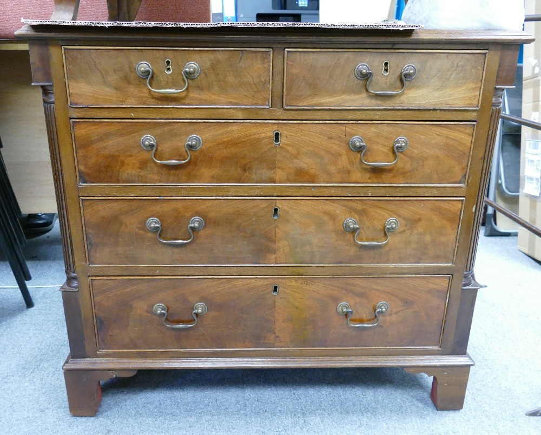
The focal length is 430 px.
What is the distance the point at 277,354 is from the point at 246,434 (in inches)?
8.2

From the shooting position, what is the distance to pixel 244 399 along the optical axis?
1.20 m

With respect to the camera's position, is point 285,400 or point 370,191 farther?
point 285,400

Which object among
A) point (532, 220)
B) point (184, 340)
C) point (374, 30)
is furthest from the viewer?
point (532, 220)

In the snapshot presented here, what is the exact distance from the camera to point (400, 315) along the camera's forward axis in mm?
1103

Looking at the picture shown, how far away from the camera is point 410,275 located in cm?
107

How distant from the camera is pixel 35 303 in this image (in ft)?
5.43

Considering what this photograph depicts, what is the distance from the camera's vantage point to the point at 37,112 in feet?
5.98

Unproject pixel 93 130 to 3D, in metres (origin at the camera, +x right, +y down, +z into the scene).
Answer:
(-0.38, -0.19, 0.94)

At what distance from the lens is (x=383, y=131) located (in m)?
0.96

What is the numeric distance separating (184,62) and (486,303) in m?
1.44

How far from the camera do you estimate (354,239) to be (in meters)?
1.04

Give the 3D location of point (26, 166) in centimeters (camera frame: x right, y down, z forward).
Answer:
(-107, -22, 189)

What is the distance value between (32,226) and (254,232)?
162 cm

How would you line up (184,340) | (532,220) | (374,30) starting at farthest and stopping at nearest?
(532,220) > (184,340) > (374,30)

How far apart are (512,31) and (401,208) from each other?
17.1 inches

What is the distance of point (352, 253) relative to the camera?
1050mm

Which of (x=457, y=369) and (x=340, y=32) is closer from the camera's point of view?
(x=340, y=32)

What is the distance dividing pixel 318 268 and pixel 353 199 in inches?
7.4

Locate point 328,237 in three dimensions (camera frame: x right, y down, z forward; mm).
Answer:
(139, 47, 1036)

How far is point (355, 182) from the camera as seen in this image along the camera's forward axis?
1.00m

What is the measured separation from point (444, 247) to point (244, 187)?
1.65 feet

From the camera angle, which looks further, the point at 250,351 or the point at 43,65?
the point at 250,351
